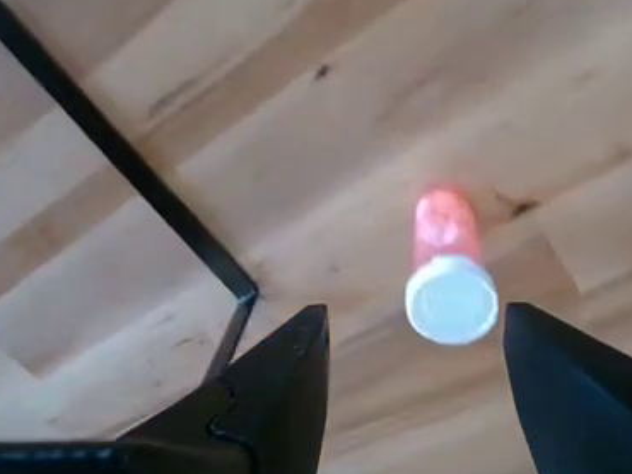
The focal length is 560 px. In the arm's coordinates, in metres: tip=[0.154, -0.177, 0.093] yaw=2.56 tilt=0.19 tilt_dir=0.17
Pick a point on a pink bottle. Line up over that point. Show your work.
Pink bottle: at (451, 299)
Going straight down, the gripper lands at: (442, 142)
Offset right in the picture ≈ 0.006 m
Offset up in the picture ≈ -0.025 m
Picture right, in the arm's axes = (cos(yaw), sin(yaw)) = (cos(2.56), sin(2.56)) = (-0.836, 0.549)
Picture up, in the arm's axes = (-sin(yaw), cos(yaw)) = (-0.549, -0.836)
Move = offset right × picture right + offset up × picture up = 0.006 × (-0.836, 0.549) + (-0.025) × (-0.549, -0.836) = (0.009, 0.024) m
Target = tip + move = (0.154, -0.177) + (0.009, 0.024) = (0.163, -0.153) m
Distance to move = √(0.009² + 0.024²) = 0.026 m
Lined up already (within 0.02 m)? 0.026 ≥ 0.02, so no
